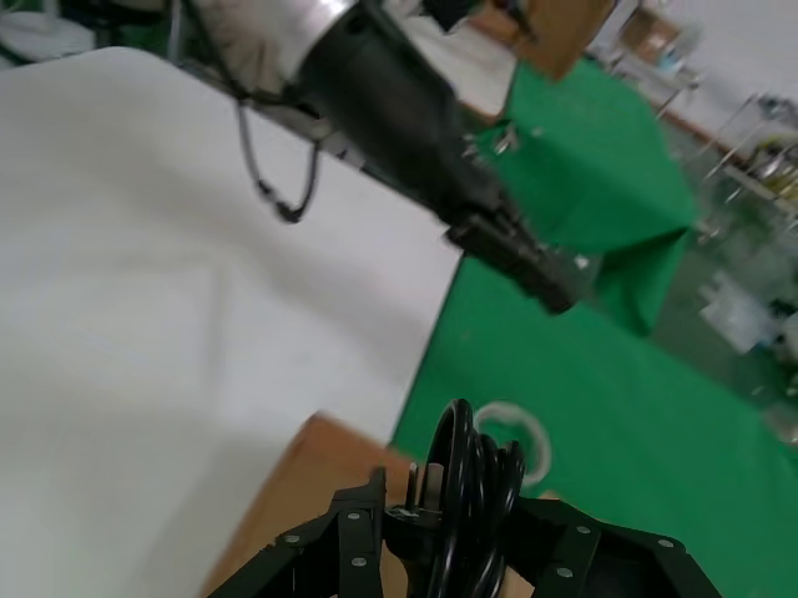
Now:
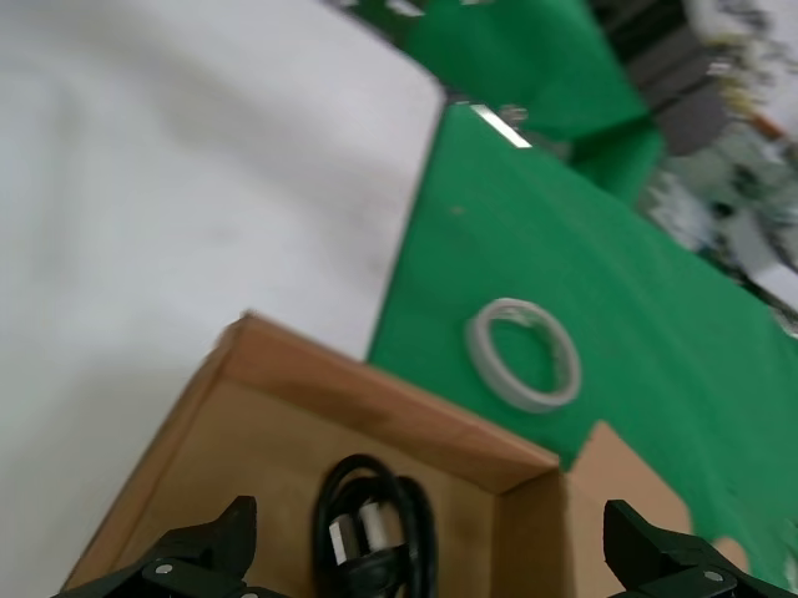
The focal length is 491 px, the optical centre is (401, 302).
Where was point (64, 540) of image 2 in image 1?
[216, 533]
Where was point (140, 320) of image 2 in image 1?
[255, 414]
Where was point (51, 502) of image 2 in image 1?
[210, 512]
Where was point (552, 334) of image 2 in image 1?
[531, 430]
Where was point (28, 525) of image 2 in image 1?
[200, 522]
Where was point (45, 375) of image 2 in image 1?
[207, 443]
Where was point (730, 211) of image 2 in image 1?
[790, 308]
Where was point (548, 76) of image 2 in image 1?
[571, 204]
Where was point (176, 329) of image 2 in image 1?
[274, 420]
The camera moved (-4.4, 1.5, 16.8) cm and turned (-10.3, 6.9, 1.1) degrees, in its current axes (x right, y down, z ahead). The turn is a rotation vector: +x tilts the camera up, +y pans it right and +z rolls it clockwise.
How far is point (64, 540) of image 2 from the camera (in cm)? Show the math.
Match in image 1: (216, 533)
Lens distortion: small
With the camera's turn undone = (216, 533) rotated by (10.3, -6.9, -1.1) degrees = (164, 445)
Parallax in x = 164 − 64 = 100 px
Pixels from centre = 164 − 401 = -237 px
Depth = (focal length × move right − pixels from centre × move ahead) / parallax = (491 × (-4.4) − (-237) × 16.8) / 100 = (-2160.4 − (-3981.6)) / 100 = 1821.2 / 100 = 18.2 cm
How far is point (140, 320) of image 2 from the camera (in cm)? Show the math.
Match in image 1: (255, 414)
Lens distortion: small
With the camera's turn undone = (255, 414) rotated by (10.3, -6.9, -1.1) degrees = (194, 330)
Parallax in x = 194 − 140 = 54 px
Pixels from centre = 194 − 401 = -207 px
Depth = (focal length × move right − pixels from centre × move ahead) / parallax = (491 × (-4.4) − (-207) × 16.8) / 54 = (-2160.4 − (-3477.6)) / 54 = 1317.2 / 54 = 24.4 cm
